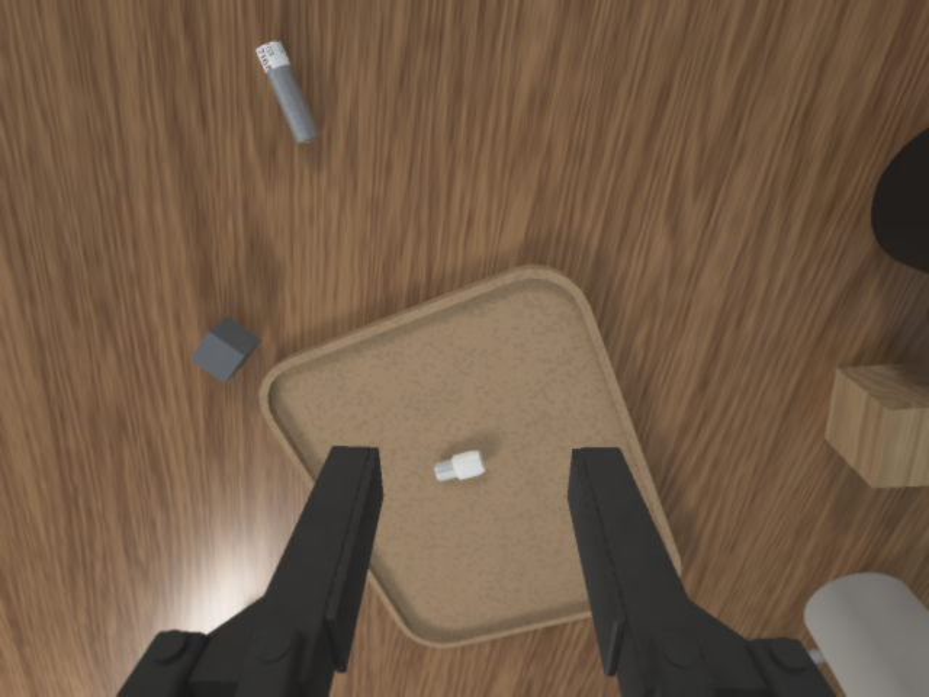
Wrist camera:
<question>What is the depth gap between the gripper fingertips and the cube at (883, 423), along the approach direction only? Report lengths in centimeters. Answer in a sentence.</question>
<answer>The fingertips would come level with the cube at (883, 423) after a forward move of 15.8 centimeters.</answer>
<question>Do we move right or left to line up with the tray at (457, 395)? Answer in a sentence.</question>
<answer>The lateral correction needed for the tray at (457, 395) is to the left.</answer>
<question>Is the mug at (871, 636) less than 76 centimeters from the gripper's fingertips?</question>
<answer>yes</answer>
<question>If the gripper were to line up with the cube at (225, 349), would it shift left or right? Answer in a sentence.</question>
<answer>In the photo, the cube at (225, 349) is found to the left of the gripper.</answer>
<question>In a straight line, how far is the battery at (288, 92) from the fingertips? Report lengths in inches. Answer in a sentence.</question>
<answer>From the fingertips, the distance to the battery at (288, 92) comes to 10.1 inches.</answer>
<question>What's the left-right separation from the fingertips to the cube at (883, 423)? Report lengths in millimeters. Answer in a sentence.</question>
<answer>The lateral shift required before the jaws line up with the cube at (883, 423) is 231 millimeters right.</answer>
